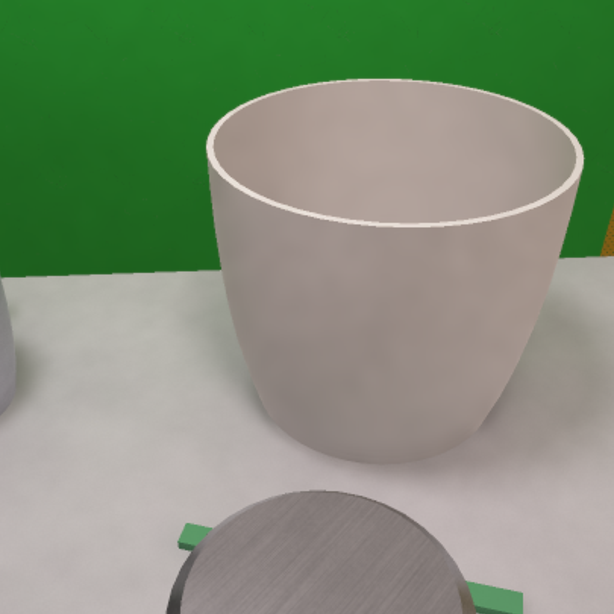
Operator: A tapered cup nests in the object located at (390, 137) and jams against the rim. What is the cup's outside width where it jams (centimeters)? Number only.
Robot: 15.6
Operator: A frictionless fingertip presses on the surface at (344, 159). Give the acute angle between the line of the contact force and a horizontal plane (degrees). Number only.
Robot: 3
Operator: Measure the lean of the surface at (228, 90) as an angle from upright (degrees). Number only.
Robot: 0
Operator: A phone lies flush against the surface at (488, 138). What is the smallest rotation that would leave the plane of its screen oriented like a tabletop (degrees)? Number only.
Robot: 89
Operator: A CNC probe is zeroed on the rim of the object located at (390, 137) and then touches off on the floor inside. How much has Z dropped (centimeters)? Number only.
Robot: 13.7
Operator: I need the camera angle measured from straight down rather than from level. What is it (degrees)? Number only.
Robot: 55
